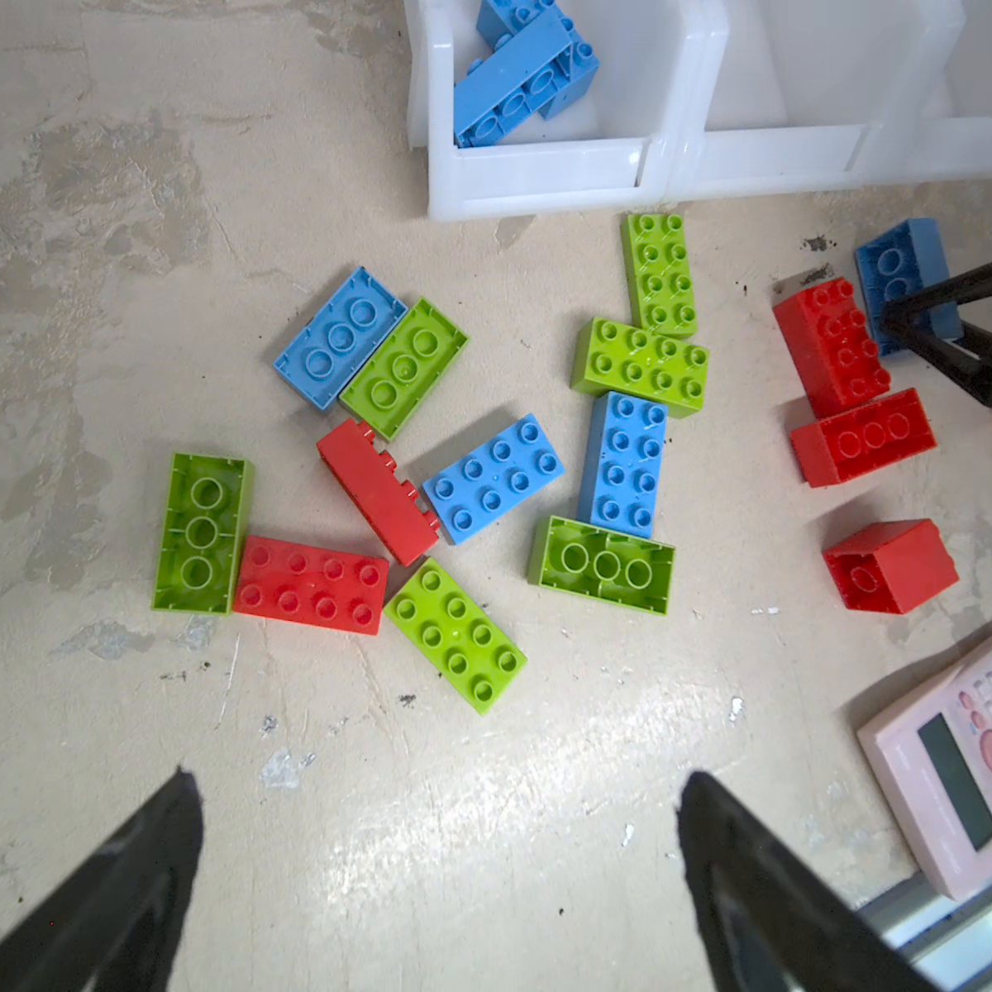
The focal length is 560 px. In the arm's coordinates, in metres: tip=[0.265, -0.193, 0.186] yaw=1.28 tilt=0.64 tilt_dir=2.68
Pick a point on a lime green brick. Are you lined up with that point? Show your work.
Lime green brick: pixel (440, 617)
Where the gripper would land, going straight down: (388, 658)
Gap right in the picture ≈ 0.023 m
Gap up in the picture ≈ 0.018 m
Picture right, in the arm's axes = (cos(yaw), sin(yaw)) = (cos(1.28), sin(1.28)) = (0.287, 0.958)
Picture up, in the arm's axes = (-sin(yaw), cos(yaw)) = (-0.958, 0.287)
Move = gap right × picture right + gap up × picture up = 0.023 × (0.287, 0.958) + 0.018 × (-0.958, 0.287) = (-0.011, 0.027) m
Target = tip + move = (0.265, -0.193) + (-0.011, 0.027) = (0.254, -0.166) m
Distance to move = √((-0.011)² + 0.027²) = 0.029 m
Lined up (within 0.02 m)? 0.029 ≥ 0.02, so no
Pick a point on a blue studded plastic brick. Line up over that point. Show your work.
Blue studded plastic brick: pixel (511, 466)
Where the gripper would land, going straight down: (388, 658)
Gap right in the picture ≈ 0.056 m
Gap up in the picture ≈ 0.084 m
Picture right, in the arm's axes = (cos(yaw), sin(yaw)) = (cos(1.28), sin(1.28)) = (0.287, 0.958)
Picture up, in the arm's axes = (-sin(yaw), cos(yaw)) = (-0.958, 0.287)
Move = gap right × picture right + gap up × picture up = 0.056 × (0.287, 0.958) + 0.084 × (-0.958, 0.287) = (-0.064, 0.078) m
Target = tip + move = (0.265, -0.193) + (-0.064, 0.078) = (0.201, -0.115) m
Distance to move = √((-0.064)² + 0.078²) = 0.101 m
Lined up before moving (within 0.02 m)? 0.101 ≥ 0.02, so no
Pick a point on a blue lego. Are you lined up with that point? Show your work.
Blue lego: pixel (627, 422)
Where the gripper would land, going straight down: (388, 658)
Gap right in the picture ≈ 0.117 m
Gap up in the picture ≈ 0.106 m
Picture right, in the arm's axes = (cos(yaw), sin(yaw)) = (cos(1.28), sin(1.28)) = (0.287, 0.958)
Picture up, in the arm's axes = (-sin(yaw), cos(yaw)) = (-0.958, 0.287)
Move = gap right × picture right + gap up × picture up = 0.117 × (0.287, 0.958) + 0.106 × (-0.958, 0.287) = (-0.068, 0.143) m
Target = tip + move = (0.265, -0.193) + (-0.068, 0.143) = (0.197, -0.050) m
Distance to move = √((-0.068)² + 0.143²) = 0.158 m
Lined up (within 0.02 m)? 0.158 ≥ 0.02, so no
